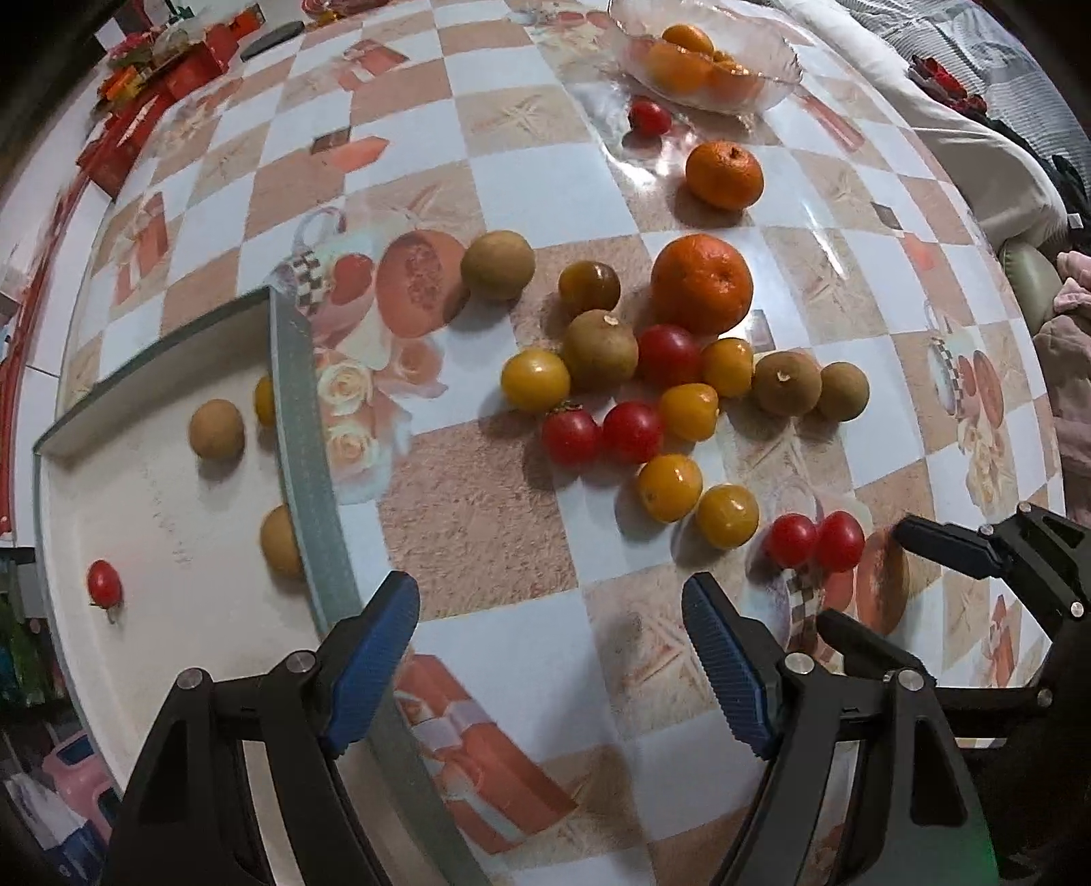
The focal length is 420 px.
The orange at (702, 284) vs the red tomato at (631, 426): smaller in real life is the red tomato.
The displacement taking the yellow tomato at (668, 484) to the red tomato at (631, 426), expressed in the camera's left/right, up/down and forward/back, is 1.2 centimetres to the left, 1.8 centimetres up and 0.2 centimetres forward.
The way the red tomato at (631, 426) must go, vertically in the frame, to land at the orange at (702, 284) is up.
